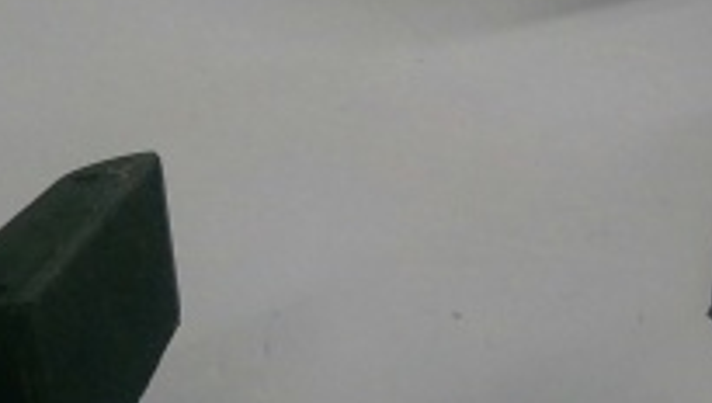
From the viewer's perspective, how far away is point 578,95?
235 millimetres

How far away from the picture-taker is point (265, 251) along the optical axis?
18.0 centimetres

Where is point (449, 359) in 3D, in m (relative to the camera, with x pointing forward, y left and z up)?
(0.159, -0.020, -0.034)

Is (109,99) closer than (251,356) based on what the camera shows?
No

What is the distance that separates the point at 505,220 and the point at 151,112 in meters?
0.10

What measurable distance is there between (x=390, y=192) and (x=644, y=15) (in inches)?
5.59

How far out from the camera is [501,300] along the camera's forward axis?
0.17 metres

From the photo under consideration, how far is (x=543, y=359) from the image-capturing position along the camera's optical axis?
0.16 meters

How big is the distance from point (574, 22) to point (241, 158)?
0.14 meters

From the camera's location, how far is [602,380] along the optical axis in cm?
15.6

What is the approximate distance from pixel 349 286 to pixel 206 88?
0.09m

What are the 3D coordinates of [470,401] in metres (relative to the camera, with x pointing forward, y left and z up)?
(0.151, -0.024, -0.041)

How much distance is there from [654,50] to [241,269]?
0.554 ft

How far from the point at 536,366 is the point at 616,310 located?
0.089 ft

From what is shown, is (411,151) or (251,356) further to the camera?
(411,151)

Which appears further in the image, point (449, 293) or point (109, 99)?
point (109, 99)

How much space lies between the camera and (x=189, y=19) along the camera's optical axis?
10.10 inches

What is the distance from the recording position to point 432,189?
0.20m

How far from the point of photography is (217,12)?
0.853 feet

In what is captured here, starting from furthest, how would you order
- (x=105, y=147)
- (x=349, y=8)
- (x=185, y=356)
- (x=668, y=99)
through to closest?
(x=349, y=8) > (x=668, y=99) > (x=105, y=147) > (x=185, y=356)

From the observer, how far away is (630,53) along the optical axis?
255mm

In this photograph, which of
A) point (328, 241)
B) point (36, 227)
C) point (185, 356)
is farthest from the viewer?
point (328, 241)

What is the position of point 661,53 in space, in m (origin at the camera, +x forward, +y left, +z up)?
(0.256, -0.106, 0.051)
